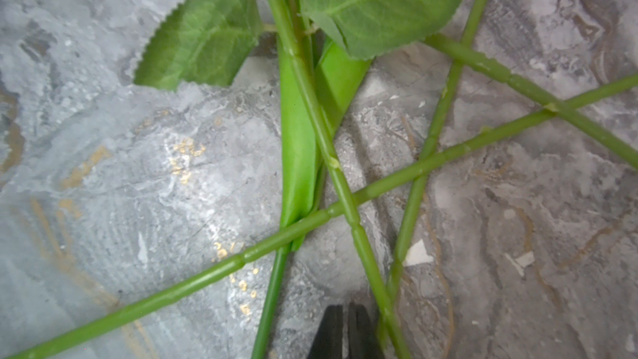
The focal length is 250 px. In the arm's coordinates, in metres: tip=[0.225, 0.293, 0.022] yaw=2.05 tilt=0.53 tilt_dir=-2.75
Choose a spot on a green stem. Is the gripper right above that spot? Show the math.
Green stem: pixel (454, 75)
Spot straight below the gripper: (349, 317)
Offset right in the picture: about 0.044 m
Offset up in the picture: about 0.090 m
Picture right, in the arm's axes = (cos(yaw), sin(yaw)) = (cos(2.05), sin(2.05)) = (-0.461, 0.887)
Picture up, in the arm's axes = (-sin(yaw), cos(yaw)) = (-0.887, -0.461)
Move = offset right * picture right + offset up * picture up = 0.044 * (-0.461, 0.887) + 0.090 * (-0.887, -0.461) = (-0.100, -0.002) m
Target = tip + move = (0.225, 0.293) + (-0.100, -0.002) = (0.125, 0.291) m
Length of the move = sqrt((-0.100)^2 + (-0.002)^2) = 0.100 m
Lined up (within 0.02 m)? 0.100 >= 0.02, so no
